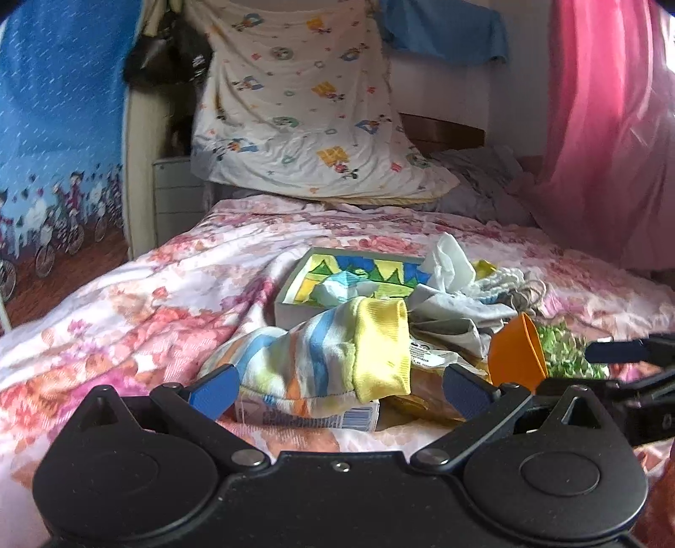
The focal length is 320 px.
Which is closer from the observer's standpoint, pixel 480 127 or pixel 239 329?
pixel 239 329

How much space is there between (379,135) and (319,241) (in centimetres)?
73.2

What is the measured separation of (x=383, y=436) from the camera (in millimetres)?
217

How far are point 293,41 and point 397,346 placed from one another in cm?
172.7

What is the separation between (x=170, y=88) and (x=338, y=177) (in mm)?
1029

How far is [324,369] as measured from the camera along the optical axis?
208mm

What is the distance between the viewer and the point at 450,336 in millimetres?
272

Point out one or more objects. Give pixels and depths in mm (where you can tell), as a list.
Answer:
- floral bedspread (127,304): 333 mm
- pink curtain (603,127)
- yellow cuff (383,350): 225 mm
- shallow colourful box (320,275)
- cartoon-print pillow (304,106): 1274 mm

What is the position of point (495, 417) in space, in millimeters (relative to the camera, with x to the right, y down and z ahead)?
(41, 34, 73)

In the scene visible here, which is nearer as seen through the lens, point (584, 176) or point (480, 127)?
point (584, 176)

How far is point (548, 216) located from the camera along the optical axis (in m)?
1.084

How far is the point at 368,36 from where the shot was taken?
1.290 m

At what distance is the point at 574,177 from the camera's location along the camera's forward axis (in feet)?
3.019

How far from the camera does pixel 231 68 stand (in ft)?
3.689

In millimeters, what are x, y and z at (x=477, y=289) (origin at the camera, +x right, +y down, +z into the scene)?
(165, -2, 358)

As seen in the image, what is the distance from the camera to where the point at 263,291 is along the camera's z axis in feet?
1.319

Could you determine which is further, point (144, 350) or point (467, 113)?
point (467, 113)

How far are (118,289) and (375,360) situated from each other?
357mm
